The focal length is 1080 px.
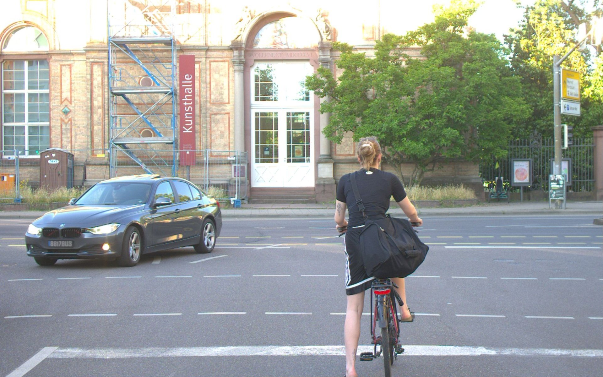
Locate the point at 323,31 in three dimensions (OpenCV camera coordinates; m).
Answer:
(1.01, -6.25, 44.21)

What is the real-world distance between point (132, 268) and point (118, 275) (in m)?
1.25

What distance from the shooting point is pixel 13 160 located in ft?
151

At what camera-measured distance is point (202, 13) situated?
44.7m

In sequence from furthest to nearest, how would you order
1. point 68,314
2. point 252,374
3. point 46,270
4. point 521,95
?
1. point 521,95
2. point 46,270
3. point 68,314
4. point 252,374

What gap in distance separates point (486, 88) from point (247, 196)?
980cm

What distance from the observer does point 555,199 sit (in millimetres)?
44877

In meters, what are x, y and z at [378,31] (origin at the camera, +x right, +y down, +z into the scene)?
(3.29, -6.32, 44.73)

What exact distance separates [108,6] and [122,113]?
4.82 m

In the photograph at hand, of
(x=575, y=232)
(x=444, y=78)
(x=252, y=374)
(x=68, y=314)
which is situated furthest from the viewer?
(x=444, y=78)

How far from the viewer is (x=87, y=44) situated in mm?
45567

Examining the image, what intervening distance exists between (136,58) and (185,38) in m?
2.39

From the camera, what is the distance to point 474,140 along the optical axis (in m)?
44.6

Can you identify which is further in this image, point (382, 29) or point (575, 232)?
point (382, 29)

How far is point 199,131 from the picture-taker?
41.5 m

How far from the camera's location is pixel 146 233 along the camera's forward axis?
17.4 meters

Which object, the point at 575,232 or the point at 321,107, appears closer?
the point at 575,232

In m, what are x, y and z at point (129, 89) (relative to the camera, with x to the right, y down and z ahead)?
(-6.73, -3.76, 42.68)

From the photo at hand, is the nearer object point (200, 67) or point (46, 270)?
point (46, 270)

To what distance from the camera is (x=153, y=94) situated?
44784 millimetres

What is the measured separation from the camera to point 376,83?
41312 millimetres

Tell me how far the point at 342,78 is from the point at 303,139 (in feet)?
16.2

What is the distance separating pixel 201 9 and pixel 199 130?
6.07 metres
